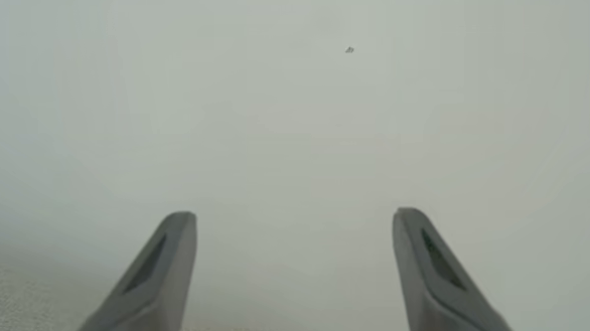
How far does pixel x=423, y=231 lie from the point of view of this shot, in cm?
10.1 cm

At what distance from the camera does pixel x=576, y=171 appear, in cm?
47.6 cm

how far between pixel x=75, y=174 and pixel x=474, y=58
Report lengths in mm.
381 mm

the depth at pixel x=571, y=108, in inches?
17.9 in

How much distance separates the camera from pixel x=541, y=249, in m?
0.508 m

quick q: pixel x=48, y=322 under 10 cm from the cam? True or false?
false

